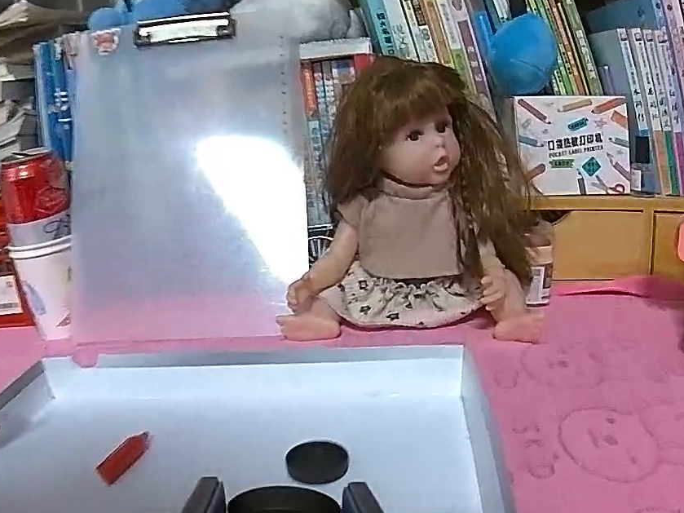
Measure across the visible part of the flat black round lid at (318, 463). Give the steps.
Real size ≈ 3.4 cm
Edge pixels: (285, 463), (349, 463)
Apparent size = 349 − 285 = 64 px
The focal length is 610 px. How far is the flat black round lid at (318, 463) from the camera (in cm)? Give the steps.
Distance from the camera = focal length × real size / apparent size = 610 × 3.4 / 64 = 32.4 cm
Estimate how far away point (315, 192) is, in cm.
54.2
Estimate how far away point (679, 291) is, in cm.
48.9
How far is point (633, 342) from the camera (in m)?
0.423
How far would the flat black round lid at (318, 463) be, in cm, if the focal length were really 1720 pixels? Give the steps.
Distance from the camera = focal length × real size / apparent size = 1720 × 3.4 / 64 = 91.4 cm
